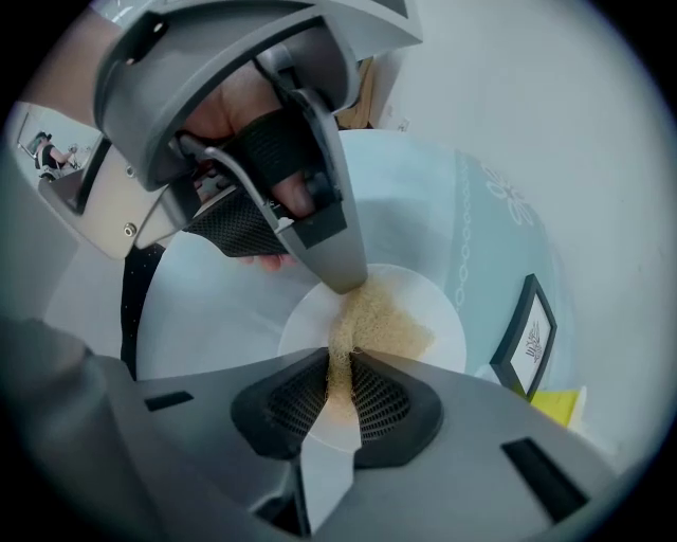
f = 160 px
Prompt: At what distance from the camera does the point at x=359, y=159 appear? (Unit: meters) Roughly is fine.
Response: Around 0.18 m.

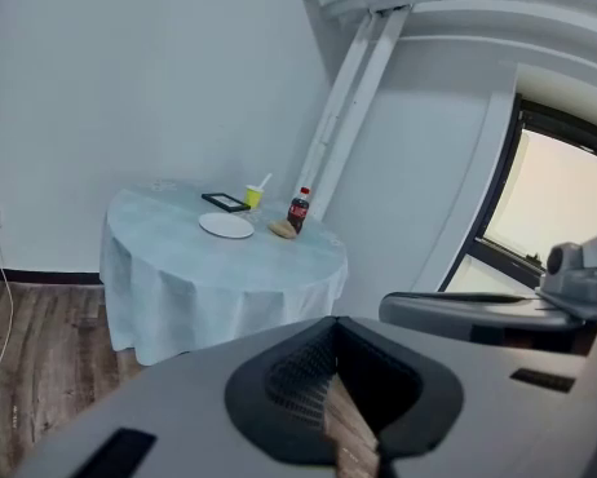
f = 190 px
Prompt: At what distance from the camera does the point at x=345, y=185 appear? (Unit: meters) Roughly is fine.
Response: Around 1.07 m.

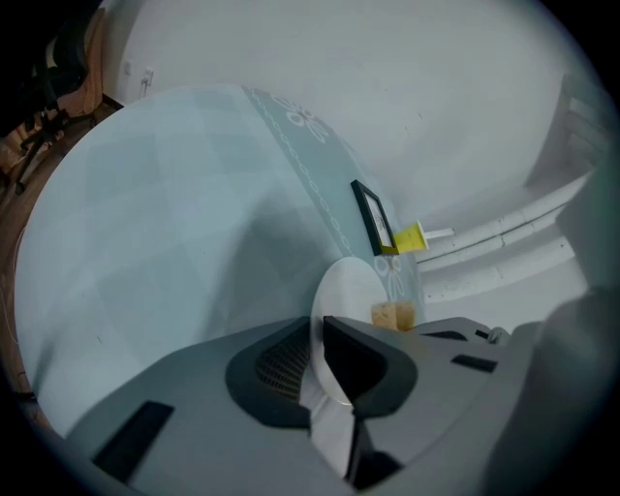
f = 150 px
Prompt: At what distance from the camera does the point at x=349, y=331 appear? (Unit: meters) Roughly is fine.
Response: Around 0.08 m.

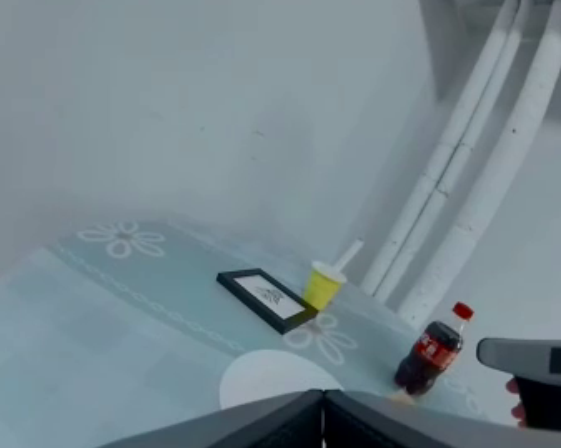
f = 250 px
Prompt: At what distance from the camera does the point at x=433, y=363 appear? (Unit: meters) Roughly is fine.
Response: Around 0.28 m.

